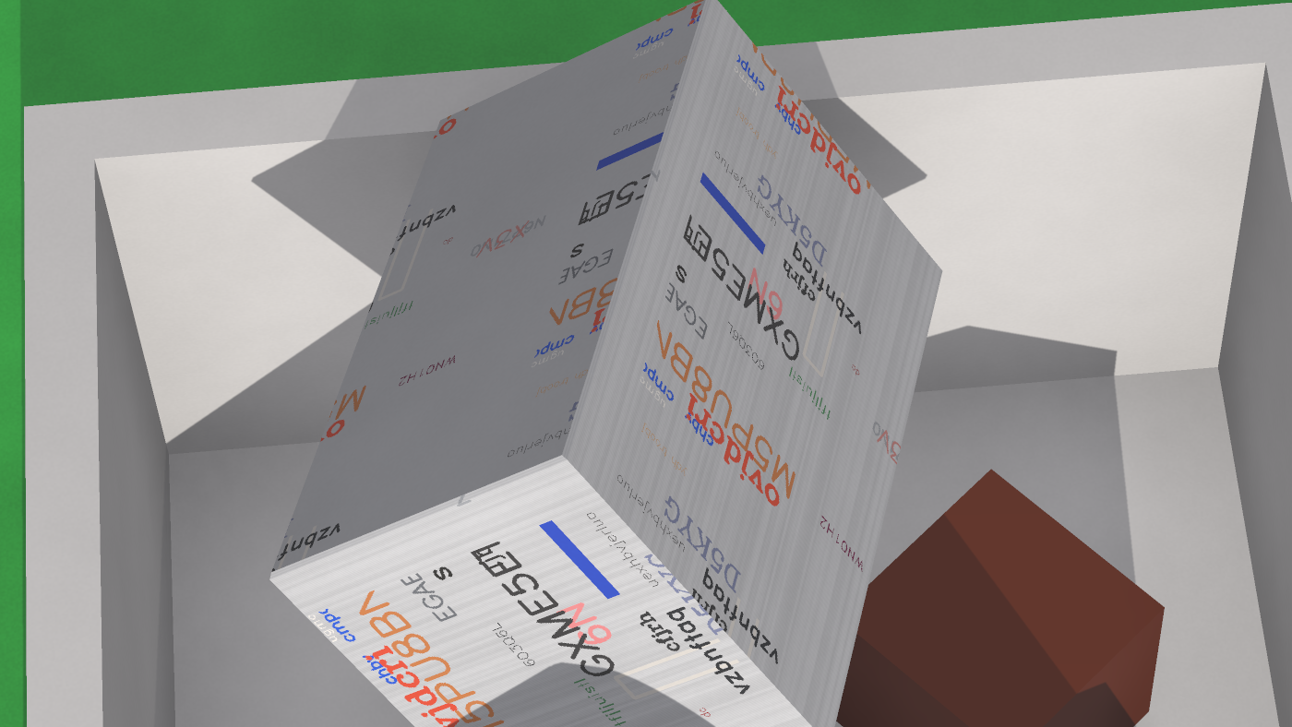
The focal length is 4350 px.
Camera distance of the block at (x=1001, y=627), in cm? Number only. 87.7
Camera distance of point (x=329, y=579), in cm? Number only. 76.7
Camera distance of point (x=72, y=565), in cm? Number only. 81.1
Camera distance of point (x=371, y=695), in cm? Number only. 92.6
Camera distance of point (x=1145, y=627), in cm? Number only. 87.7
Camera distance of point (x=245, y=116), in cm? Number only. 86.2
How much is the distance from the block at (x=1001, y=627) to point (x=984, y=21), in cm? Number only. 19.2
